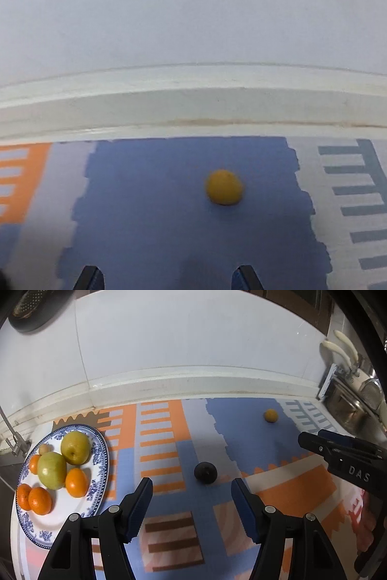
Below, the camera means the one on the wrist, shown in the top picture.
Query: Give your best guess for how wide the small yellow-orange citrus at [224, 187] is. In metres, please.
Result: 0.030 m
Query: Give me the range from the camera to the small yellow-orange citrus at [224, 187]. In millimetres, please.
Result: 234 mm
